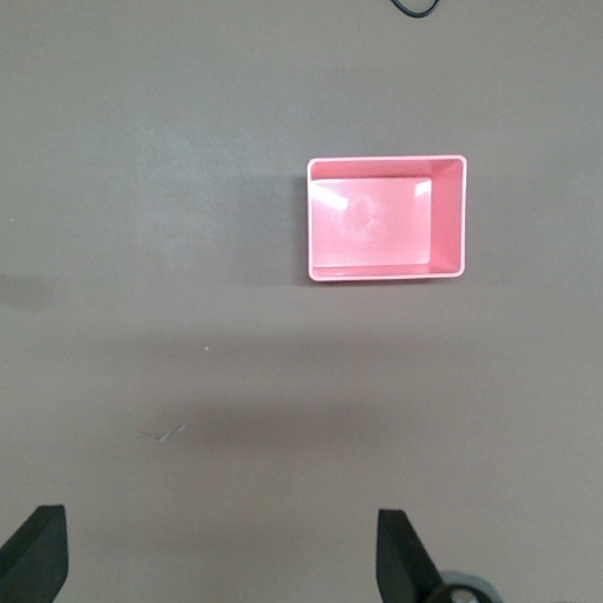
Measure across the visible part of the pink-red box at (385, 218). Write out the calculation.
Real span ≈ 15.1 cm
Endpoints: (308, 220), (464, 217)
Apparent span = √((464 - 308)² + (220 - 217)²) = 156 px
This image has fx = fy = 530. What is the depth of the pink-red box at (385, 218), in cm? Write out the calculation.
Depth = focal length · real span / apparent span = 530 · 15.1 / 156 = 51.3 cm
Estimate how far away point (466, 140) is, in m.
0.54
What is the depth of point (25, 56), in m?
0.52
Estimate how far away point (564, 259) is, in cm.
56.1
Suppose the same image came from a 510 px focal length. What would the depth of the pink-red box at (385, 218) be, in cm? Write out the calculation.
Depth = focal length · real span / apparent span = 510 · 15.1 / 156 = 49.4 cm
